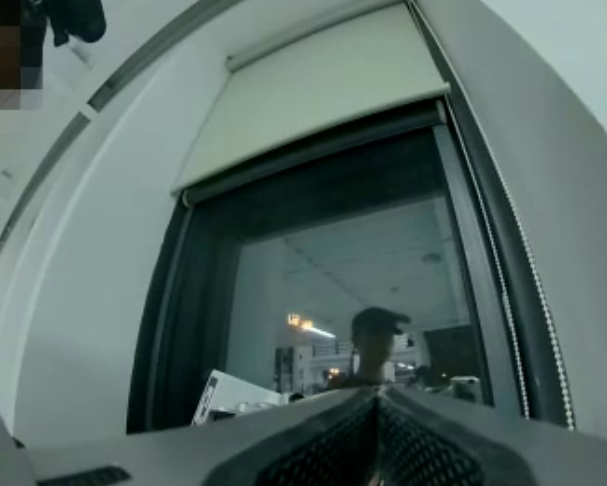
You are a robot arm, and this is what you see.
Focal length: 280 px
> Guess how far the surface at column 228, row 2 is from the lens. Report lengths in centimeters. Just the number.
96.3
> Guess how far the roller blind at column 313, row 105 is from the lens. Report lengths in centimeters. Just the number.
67.2
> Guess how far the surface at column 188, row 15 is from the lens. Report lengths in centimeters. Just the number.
106.2
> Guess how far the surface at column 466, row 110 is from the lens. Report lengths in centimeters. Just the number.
41.3
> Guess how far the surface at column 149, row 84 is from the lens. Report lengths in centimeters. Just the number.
81.5
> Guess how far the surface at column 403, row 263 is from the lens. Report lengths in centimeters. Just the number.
46.1
